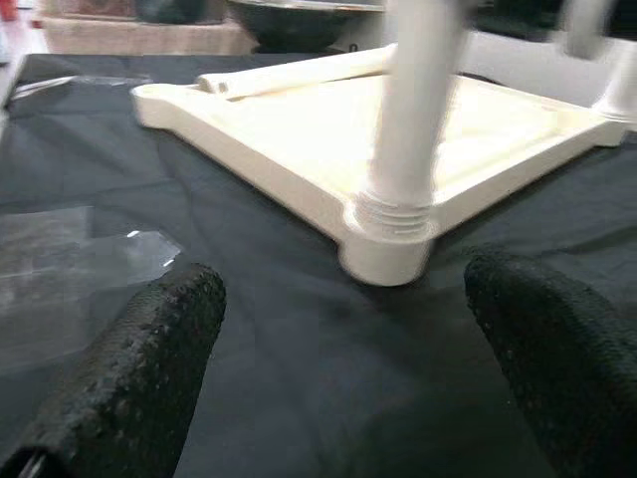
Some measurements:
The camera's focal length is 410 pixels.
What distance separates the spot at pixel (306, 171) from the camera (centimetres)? 29.8 centimetres.
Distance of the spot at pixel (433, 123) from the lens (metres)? 0.197 metres.
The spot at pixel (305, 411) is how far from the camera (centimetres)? 17.6 centimetres.
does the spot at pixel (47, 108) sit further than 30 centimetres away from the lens Yes.
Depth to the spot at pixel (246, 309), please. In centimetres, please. 22.5 centimetres.
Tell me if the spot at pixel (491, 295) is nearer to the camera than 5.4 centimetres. No.
